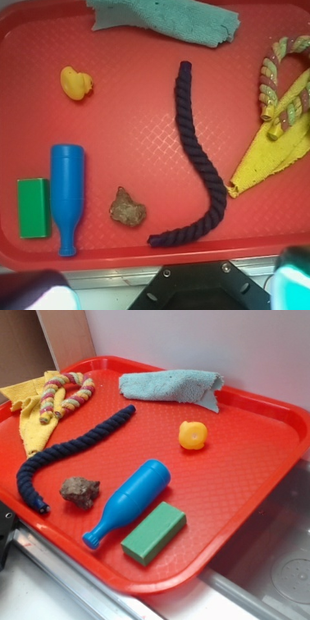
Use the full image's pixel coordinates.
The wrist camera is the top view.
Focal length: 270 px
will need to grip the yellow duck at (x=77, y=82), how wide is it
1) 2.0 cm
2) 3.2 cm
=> 2
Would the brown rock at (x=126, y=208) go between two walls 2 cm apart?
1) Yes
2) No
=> 2
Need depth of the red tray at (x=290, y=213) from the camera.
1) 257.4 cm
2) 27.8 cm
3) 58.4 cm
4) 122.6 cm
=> 2
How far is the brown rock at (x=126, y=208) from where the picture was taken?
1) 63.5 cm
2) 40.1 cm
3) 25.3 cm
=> 3
